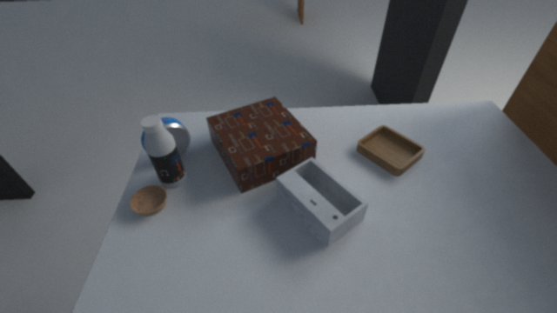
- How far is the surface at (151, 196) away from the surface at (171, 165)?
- About 7.2 centimeters
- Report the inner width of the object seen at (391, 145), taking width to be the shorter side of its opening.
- About 7.8 centimeters
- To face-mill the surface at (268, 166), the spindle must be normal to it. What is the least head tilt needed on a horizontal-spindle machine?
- About 0°
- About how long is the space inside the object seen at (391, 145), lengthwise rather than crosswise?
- About 9.1 centimeters
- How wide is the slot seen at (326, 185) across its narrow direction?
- About 3.8 centimeters
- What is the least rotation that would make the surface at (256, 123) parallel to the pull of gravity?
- About 90°
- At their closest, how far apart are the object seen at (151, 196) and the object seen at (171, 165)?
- About 0.9 centimeters
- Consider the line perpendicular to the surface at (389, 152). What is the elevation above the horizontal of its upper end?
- About 90°
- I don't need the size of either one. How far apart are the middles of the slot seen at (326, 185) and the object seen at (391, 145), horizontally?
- About 18.8 centimeters
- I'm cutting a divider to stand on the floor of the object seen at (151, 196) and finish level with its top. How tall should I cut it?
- About 1.4 centimeters
